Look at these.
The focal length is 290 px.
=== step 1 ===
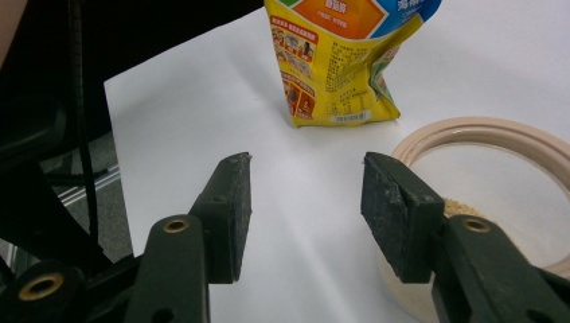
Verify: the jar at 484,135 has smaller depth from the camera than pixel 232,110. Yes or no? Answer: Yes.
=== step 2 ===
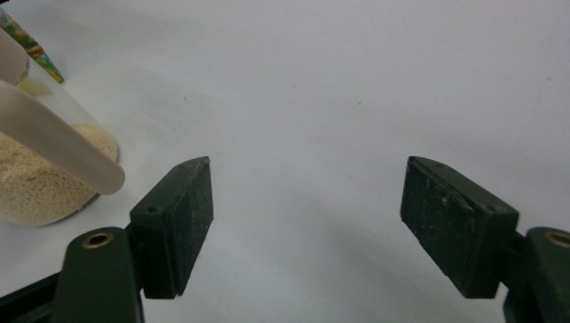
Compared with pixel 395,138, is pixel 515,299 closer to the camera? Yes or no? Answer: Yes.
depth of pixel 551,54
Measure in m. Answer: 0.181 meters.
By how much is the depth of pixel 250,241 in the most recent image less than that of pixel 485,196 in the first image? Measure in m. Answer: 0.054 meters.
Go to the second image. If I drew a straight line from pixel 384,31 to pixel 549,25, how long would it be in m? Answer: 0.106 meters.
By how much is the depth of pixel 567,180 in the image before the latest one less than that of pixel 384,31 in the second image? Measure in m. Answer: 0.114 meters.
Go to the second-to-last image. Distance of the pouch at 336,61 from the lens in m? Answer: 0.199 meters.
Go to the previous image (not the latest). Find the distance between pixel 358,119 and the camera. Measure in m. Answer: 0.250 meters.
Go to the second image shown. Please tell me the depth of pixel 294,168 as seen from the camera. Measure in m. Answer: 0.170 meters.
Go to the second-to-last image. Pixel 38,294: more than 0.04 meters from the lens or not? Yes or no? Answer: Yes.
